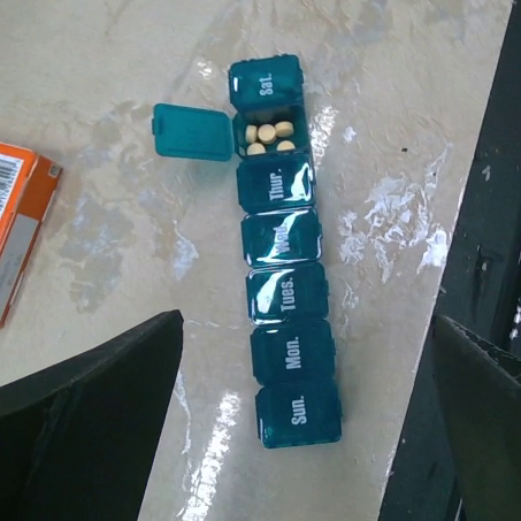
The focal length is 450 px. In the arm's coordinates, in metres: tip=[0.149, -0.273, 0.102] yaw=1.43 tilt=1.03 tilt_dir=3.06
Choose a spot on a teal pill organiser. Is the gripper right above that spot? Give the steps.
Teal pill organiser: at (280, 236)
Where the gripper would land: (324, 326)
Gap right in the picture ≈ -0.022 m
Gap up in the picture ≈ 0.044 m
Picture right, in the arm's axes = (cos(yaw), sin(yaw)) = (cos(1.43), sin(1.43)) = (0.140, 0.990)
Picture up, in the arm's axes = (-sin(yaw), cos(yaw)) = (-0.990, 0.140)
Move = gap right · picture right + gap up · picture up = -0.022 · (0.140, 0.990) + 0.044 · (-0.990, 0.140) = (-0.047, -0.016) m
Target = tip + move = (0.149, -0.273) + (-0.047, -0.016) = (0.102, -0.289) m
Distance to move = √((-0.047)² + (-0.016)²) = 0.050 m
Lined up (within 0.02 m)? 0.050 ≥ 0.02, so no
